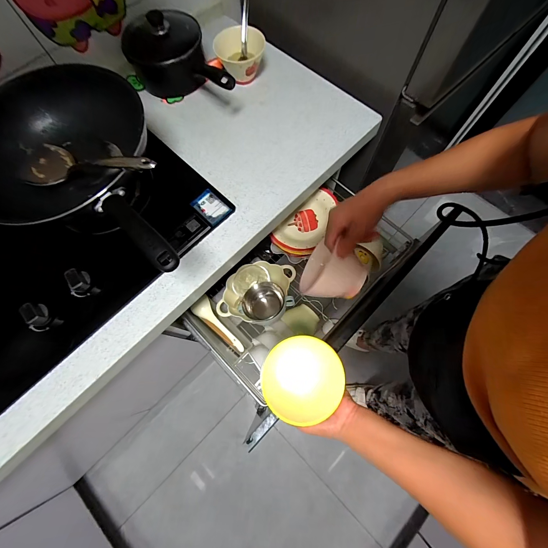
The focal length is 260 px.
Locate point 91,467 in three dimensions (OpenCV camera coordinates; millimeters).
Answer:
(-750, 797, 1083)

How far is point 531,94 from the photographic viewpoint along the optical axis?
123.5cm

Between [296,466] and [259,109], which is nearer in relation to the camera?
[259,109]

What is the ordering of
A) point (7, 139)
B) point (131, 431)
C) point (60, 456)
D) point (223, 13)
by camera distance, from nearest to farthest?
point (7, 139) → point (223, 13) → point (60, 456) → point (131, 431)

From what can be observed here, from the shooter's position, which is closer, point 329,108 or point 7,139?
point 7,139

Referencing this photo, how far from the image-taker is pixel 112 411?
3.816 feet

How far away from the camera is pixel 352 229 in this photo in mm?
394

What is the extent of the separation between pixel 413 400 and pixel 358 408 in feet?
1.318

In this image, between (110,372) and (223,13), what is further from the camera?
(223,13)

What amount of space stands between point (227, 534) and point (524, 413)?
1289mm

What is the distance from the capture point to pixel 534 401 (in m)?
0.220

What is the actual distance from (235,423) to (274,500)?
0.333 meters

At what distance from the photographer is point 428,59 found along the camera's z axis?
1.754 ft

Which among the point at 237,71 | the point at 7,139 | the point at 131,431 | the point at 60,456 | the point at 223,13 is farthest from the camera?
the point at 131,431

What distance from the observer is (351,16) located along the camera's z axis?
81.1cm

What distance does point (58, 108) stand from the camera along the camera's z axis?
52.2 centimetres

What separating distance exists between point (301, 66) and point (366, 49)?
42.1 cm

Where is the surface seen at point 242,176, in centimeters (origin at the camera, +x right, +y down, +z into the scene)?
(-7.3, -22.4, 60.4)

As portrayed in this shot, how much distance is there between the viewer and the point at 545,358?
0.219m

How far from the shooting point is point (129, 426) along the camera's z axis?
46.45 inches

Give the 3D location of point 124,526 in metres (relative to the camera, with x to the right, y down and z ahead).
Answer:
(-0.588, 0.989, 1.032)

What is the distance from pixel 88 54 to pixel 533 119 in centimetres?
88.9

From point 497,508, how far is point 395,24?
3.985 feet
